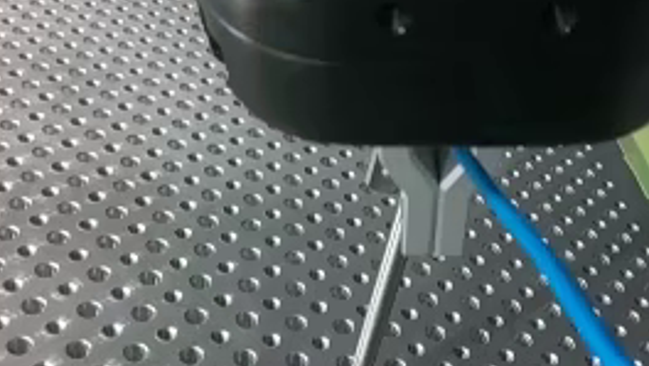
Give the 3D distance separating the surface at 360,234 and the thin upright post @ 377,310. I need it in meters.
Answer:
~0.117 m
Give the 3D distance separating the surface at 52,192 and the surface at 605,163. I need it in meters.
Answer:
~0.317 m
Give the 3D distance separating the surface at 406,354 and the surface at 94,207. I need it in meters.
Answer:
~0.155 m
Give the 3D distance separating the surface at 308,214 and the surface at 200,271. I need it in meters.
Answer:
~0.066 m
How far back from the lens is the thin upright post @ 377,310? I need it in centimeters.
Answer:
~24.3 cm
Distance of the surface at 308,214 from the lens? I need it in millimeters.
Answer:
~366 mm
